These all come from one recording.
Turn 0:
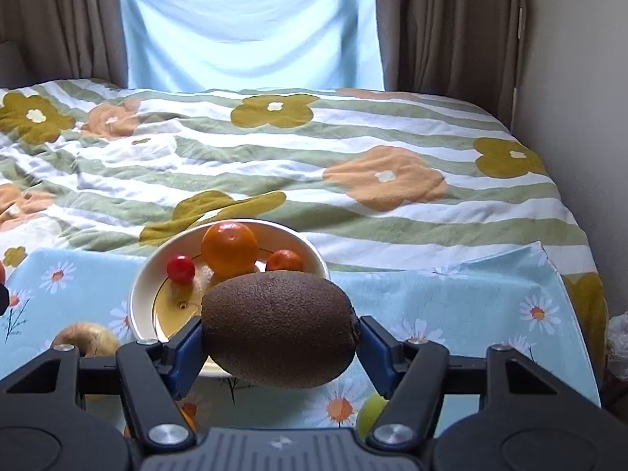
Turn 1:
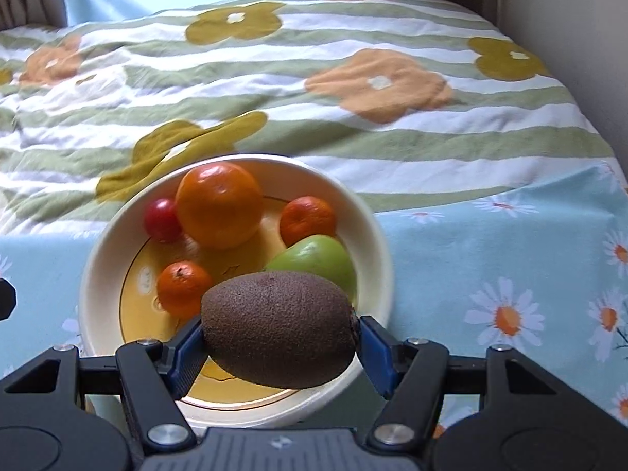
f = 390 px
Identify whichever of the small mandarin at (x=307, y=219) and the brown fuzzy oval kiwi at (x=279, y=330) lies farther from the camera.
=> small mandarin
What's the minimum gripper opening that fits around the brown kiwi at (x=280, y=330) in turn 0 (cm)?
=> 5.2
